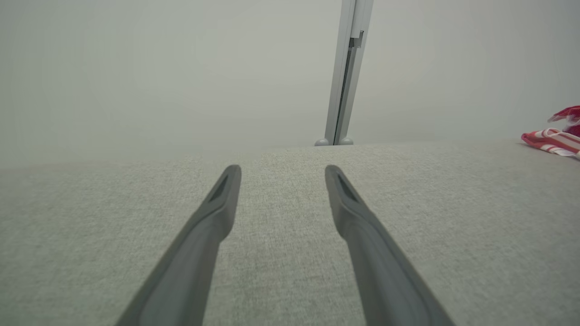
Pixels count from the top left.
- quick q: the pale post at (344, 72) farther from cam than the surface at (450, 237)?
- Yes.
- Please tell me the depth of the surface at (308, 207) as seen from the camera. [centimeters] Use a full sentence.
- In camera coordinates, the surface at (308, 207) has a depth of 17.6 centimeters.
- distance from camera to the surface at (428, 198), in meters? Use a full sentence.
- The estimated depth of the surface at (428, 198) from the camera is 0.188 meters.
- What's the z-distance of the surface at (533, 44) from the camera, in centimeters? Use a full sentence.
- The surface at (533, 44) appears at a camera distance of 57.6 centimeters.
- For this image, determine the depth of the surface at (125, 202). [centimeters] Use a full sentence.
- Along the camera's viewing axis, the surface at (125, 202) is 18.1 centimeters out.
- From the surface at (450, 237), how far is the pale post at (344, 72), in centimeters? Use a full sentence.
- The segment joining the surface at (450, 237) and the pale post at (344, 72) has a length of 47.2 centimeters.
